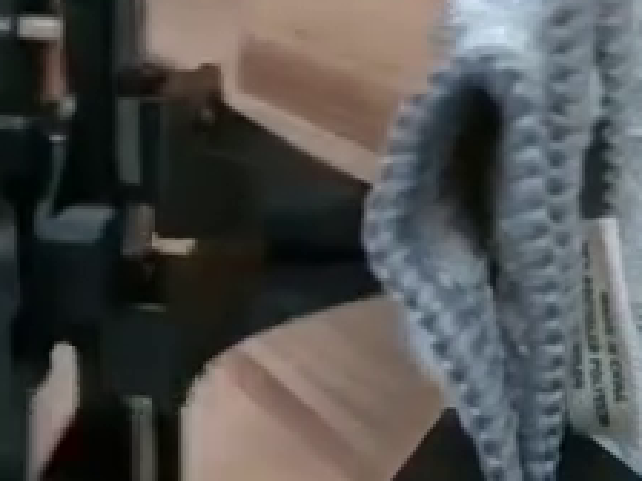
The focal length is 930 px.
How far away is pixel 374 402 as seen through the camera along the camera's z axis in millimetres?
265

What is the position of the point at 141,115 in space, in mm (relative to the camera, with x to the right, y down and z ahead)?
(-36, -25, 199)

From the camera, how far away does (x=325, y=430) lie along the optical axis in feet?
0.947

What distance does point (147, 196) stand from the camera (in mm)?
206

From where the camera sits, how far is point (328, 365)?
286 mm

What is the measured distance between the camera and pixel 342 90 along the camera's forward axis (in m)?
0.275

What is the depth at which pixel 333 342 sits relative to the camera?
28.2 centimetres

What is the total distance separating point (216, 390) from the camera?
0.356 meters

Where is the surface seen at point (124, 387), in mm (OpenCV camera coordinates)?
(-43, 33, 211)

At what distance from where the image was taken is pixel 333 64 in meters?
0.277

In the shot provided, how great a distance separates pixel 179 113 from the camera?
204 mm
